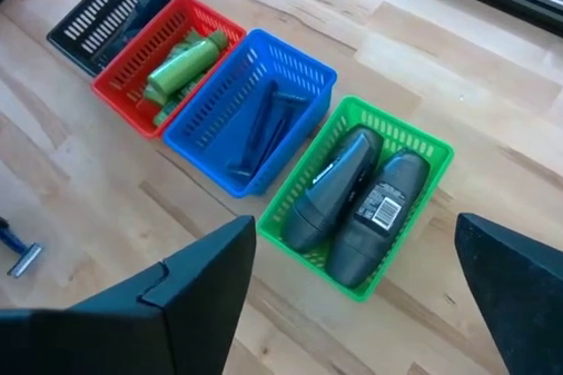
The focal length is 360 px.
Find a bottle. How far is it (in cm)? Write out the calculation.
Pixel: (372, 225)
Edges: (338, 281), (416, 153)
Span in the image = √((416 − 338)² + (281 − 153)²) = 150 px
Physical span ≈ 12.4 cm
Distance = focal length × physical span / span in the image = 360 × 12.4 / 150 = 29.8 cm
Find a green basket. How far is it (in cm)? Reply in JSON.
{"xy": [355, 112], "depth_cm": 34.7}
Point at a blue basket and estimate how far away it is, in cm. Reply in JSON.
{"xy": [206, 135], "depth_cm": 39.9}
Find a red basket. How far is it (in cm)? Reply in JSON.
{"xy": [187, 15], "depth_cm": 43.5}
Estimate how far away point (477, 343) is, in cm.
31.2
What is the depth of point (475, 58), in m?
0.394
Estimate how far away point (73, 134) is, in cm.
44.9
